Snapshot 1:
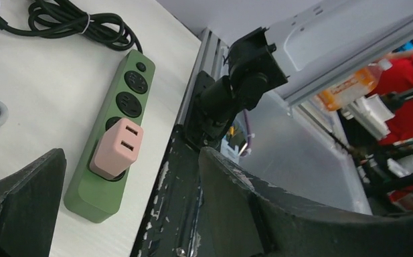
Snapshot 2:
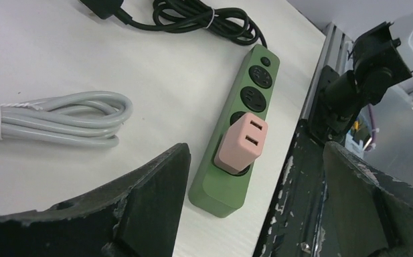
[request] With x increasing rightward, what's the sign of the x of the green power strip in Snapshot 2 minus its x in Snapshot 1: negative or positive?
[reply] positive
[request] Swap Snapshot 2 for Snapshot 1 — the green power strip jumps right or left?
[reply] left
